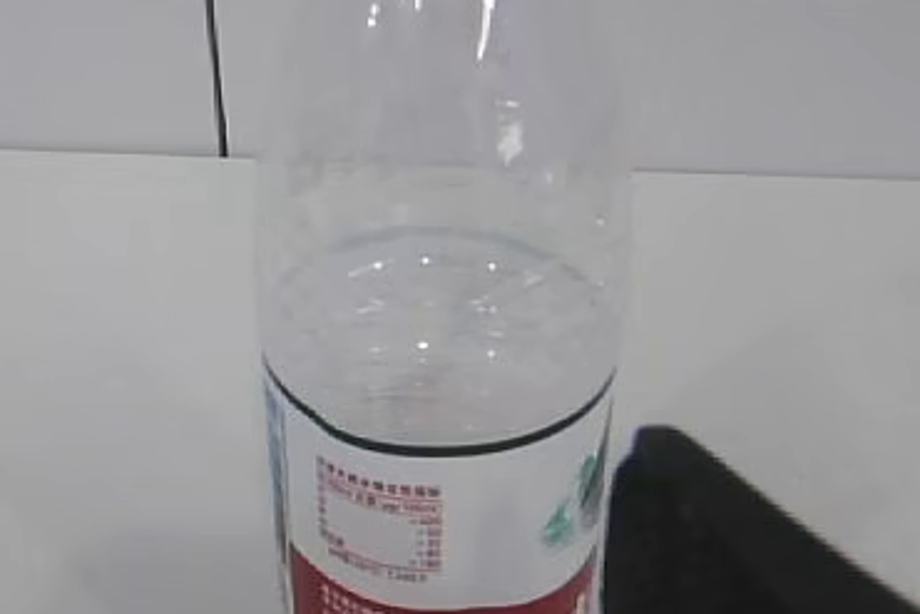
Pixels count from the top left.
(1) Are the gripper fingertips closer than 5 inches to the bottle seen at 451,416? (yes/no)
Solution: yes
